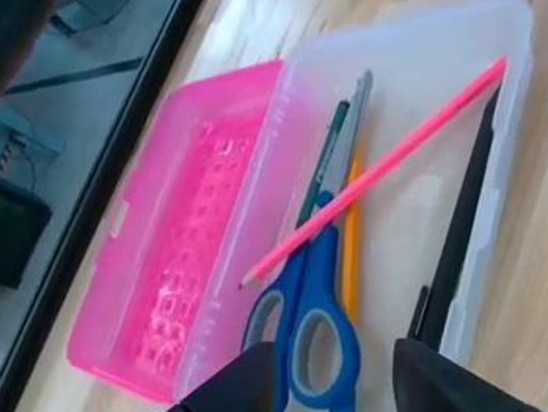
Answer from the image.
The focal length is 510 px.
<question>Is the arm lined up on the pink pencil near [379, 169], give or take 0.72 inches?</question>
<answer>No.</answer>
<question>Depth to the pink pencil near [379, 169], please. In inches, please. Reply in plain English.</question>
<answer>Measured from the camera, the pink pencil near [379, 169] is 10 inches away.</answer>
